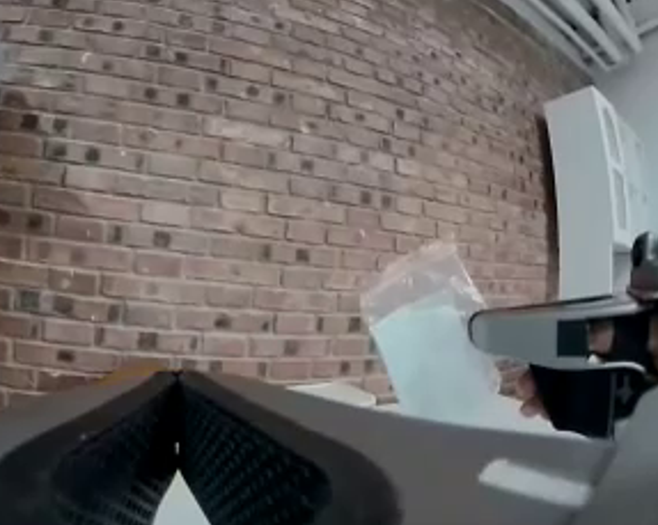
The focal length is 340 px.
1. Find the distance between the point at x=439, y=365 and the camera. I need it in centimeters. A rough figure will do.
25cm
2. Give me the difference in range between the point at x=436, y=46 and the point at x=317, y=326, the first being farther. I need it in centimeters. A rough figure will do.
34cm
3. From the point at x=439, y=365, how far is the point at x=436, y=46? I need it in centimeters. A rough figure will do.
143cm
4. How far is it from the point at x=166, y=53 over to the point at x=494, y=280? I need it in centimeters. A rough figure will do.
139cm
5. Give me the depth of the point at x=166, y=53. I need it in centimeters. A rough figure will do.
70cm
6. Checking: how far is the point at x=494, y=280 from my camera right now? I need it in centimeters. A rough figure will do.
142cm
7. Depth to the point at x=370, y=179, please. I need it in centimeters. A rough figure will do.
105cm
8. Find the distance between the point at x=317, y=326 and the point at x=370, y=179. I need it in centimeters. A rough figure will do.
45cm
